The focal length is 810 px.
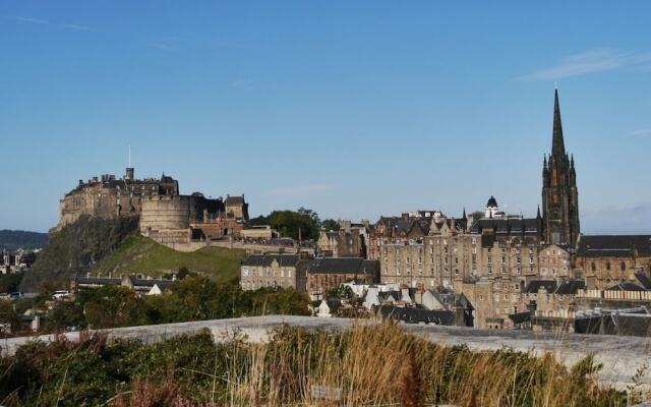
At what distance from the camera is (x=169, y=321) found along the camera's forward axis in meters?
35.0

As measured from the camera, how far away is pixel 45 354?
29.2ft

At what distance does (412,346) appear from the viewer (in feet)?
23.0

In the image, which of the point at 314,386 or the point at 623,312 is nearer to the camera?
the point at 314,386

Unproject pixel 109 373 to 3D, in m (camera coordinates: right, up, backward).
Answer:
(-2.32, -1.83, -8.73)

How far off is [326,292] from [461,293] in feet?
53.1

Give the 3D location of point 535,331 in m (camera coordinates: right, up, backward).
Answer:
(2.84, -1.73, -10.99)

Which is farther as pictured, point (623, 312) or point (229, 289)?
point (229, 289)

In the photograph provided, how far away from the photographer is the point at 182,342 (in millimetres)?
10188

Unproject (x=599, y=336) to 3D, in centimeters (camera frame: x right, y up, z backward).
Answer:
(350, -170, -1039)

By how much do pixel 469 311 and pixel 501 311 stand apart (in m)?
5.62

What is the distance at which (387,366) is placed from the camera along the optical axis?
6742mm

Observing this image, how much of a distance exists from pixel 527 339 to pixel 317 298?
6591 cm

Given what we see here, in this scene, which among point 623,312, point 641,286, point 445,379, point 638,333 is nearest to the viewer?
point 445,379

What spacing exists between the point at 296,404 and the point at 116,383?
8.05 ft

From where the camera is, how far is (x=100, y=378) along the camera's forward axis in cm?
835

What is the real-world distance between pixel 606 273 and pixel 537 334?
67.4 meters

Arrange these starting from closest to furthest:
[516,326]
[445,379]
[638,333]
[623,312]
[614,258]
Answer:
[445,379] → [638,333] → [623,312] → [516,326] → [614,258]

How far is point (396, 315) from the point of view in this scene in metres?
11.5

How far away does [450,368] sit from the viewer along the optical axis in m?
8.18

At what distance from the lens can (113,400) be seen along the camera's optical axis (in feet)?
24.6

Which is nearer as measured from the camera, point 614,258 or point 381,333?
point 381,333

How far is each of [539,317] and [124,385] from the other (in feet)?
128
